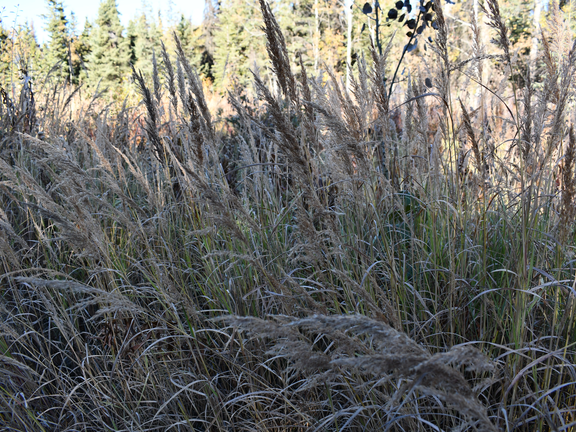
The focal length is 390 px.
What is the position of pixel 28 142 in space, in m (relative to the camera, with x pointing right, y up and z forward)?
(-2.17, 0.62, 3.33)

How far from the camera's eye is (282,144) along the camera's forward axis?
3.50ft

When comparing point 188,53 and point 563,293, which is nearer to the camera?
point 563,293

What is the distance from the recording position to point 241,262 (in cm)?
191

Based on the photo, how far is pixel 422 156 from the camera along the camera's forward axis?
1935mm

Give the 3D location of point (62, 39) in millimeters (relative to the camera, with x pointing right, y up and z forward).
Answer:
(-16676, 13036, 29335)

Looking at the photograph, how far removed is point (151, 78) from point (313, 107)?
201 centimetres

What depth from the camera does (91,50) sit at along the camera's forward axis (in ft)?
113

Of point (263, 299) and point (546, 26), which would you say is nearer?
point (263, 299)

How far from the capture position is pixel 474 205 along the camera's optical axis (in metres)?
1.80

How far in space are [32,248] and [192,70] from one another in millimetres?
1551

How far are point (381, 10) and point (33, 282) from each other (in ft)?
9.05

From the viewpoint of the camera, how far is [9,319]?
2.04 metres

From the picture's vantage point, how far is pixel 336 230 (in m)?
1.20

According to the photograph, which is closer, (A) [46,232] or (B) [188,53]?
(A) [46,232]

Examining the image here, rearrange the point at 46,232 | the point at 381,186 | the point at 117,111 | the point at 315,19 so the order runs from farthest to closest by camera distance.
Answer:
the point at 315,19
the point at 117,111
the point at 46,232
the point at 381,186

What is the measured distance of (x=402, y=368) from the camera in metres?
0.60

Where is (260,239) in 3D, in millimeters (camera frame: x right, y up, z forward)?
(-149, -128, 2137)

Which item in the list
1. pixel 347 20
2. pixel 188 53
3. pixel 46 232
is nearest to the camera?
pixel 46 232

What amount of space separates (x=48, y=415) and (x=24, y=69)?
364cm

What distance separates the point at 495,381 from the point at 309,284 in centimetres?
102

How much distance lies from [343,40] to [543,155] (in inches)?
880

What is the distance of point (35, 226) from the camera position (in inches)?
81.6
